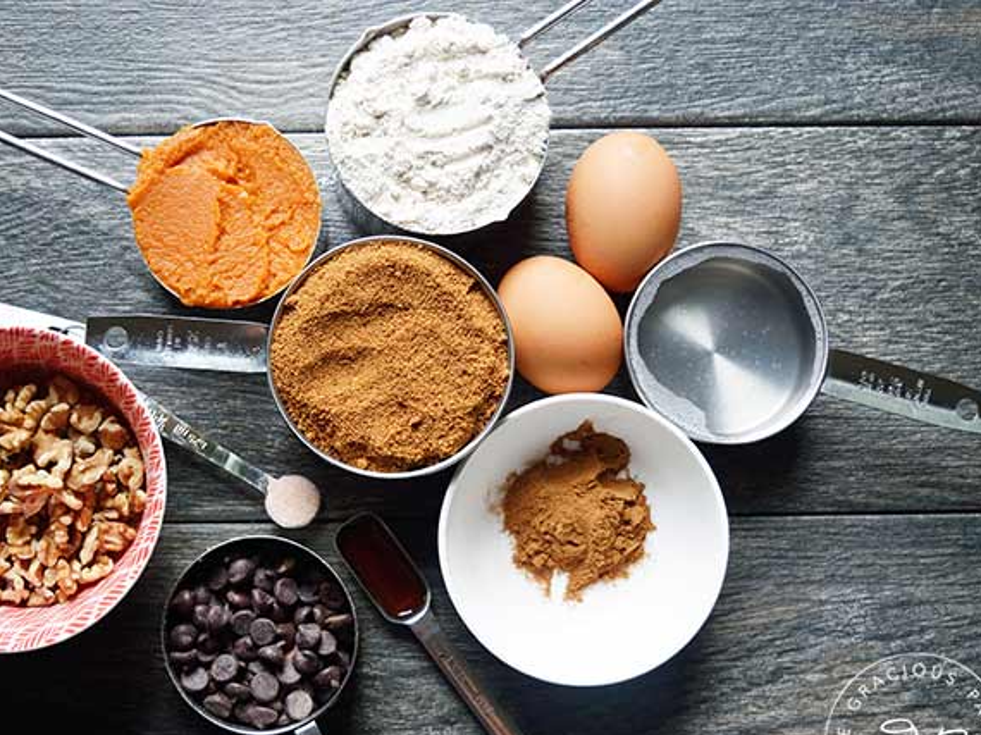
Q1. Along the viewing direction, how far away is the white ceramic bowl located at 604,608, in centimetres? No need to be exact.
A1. 62 centimetres

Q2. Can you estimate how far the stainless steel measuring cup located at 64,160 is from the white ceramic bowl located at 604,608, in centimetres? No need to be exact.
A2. 27 centimetres

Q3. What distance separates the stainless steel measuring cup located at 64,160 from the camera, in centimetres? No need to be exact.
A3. 62 centimetres

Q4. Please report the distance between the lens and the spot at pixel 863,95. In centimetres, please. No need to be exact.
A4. 64 centimetres

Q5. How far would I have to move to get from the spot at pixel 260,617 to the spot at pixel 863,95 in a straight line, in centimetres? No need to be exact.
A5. 31 centimetres

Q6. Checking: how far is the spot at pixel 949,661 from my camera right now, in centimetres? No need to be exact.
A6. 63 centimetres

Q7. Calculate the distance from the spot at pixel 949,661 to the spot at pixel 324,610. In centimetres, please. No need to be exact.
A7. 24 centimetres

